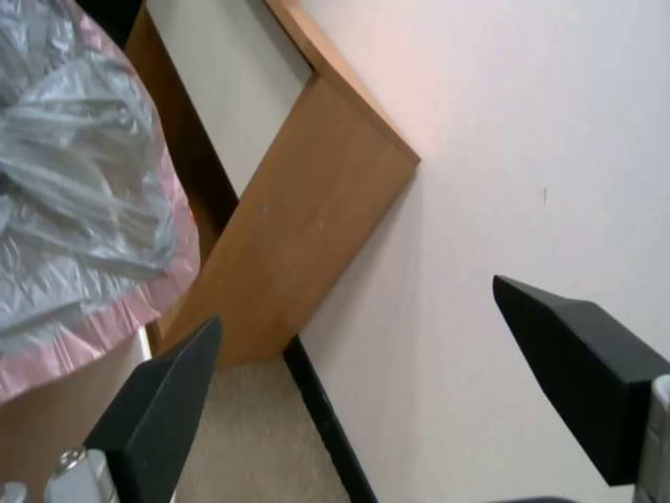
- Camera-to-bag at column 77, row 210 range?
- Approximately 0.218 m
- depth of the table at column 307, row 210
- Approximately 0.489 m
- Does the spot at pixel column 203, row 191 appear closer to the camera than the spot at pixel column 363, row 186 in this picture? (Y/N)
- N
